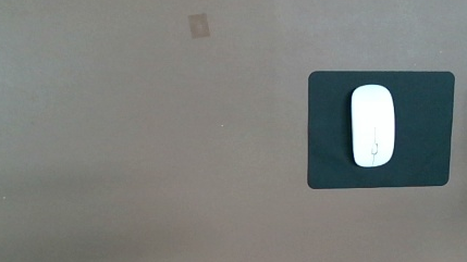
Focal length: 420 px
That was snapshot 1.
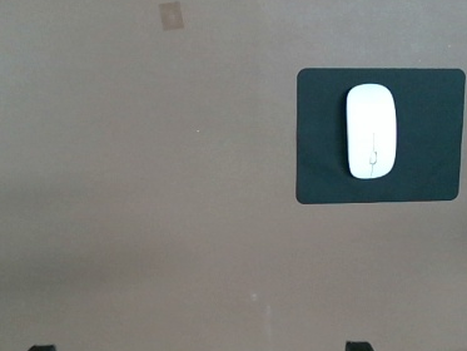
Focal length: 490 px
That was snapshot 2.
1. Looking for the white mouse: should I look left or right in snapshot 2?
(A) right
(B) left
(A)
